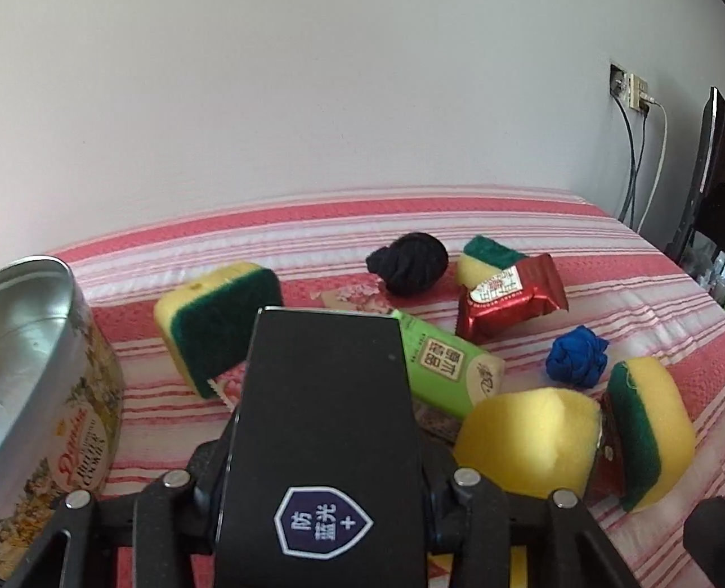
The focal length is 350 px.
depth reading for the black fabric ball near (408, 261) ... 207 millimeters
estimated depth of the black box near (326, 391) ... 89 millimeters
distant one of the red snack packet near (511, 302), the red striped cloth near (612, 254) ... The red striped cloth
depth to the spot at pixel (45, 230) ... 309 millimeters
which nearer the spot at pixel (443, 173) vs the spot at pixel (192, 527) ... The spot at pixel (192, 527)
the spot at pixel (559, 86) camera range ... 405 millimeters
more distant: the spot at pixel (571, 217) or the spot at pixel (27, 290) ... The spot at pixel (571, 217)
